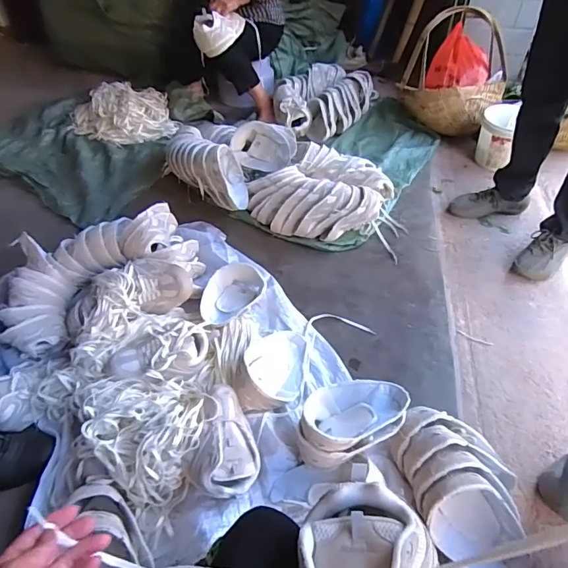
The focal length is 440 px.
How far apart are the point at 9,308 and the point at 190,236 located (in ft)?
1.722

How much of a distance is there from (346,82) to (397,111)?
0.846 feet

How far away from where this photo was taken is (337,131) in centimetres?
184.1

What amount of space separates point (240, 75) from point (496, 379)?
1.561 metres

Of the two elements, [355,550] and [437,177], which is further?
[437,177]

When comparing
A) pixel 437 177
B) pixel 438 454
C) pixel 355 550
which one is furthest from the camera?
pixel 437 177

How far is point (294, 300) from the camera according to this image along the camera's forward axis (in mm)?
1226

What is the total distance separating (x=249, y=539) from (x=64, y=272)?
3.362 feet

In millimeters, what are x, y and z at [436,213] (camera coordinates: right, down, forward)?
(522, -243, 1503)

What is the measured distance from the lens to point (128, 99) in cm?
197.4

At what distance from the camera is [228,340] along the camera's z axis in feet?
3.547

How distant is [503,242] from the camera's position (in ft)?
4.559

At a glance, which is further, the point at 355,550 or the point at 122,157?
the point at 122,157

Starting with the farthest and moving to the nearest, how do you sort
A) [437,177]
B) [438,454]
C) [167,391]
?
[437,177] > [167,391] > [438,454]

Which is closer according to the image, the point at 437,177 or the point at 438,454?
the point at 438,454

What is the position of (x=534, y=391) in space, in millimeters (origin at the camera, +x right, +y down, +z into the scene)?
(603, 259, 1056)

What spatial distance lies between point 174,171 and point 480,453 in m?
1.333

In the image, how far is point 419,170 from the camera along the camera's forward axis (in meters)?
1.662

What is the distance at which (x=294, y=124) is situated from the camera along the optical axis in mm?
1861

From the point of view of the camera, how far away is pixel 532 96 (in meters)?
1.206

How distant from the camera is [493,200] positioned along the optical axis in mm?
1449

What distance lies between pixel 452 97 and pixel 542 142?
1.737 feet

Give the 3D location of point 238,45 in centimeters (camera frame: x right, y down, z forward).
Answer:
(-18.9, -98.2, 181.0)
